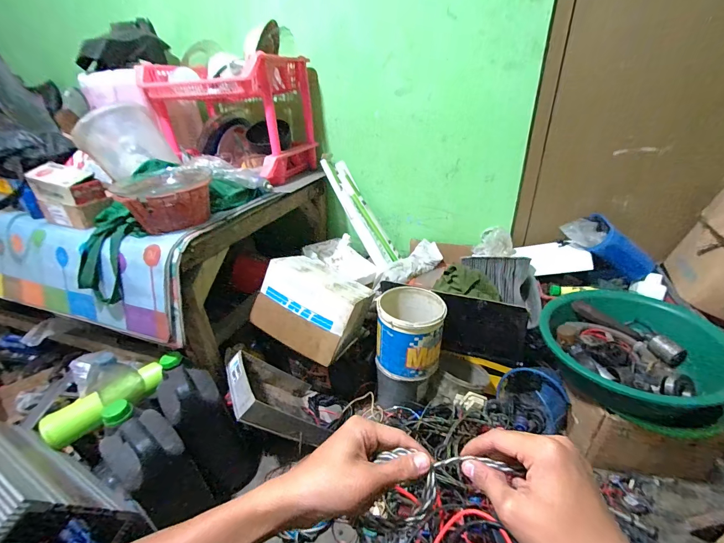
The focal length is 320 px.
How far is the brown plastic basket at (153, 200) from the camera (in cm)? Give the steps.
Edges: (112, 198), (210, 172)
Actual size ≈ 24.5 cm
Apparent size = sqrt((210 - 112)^2 + (198 - 172)^2) = 101 px
Depth = focal length * actual size / apparent size = 320 * 24.5 / 101 = 77.6 cm
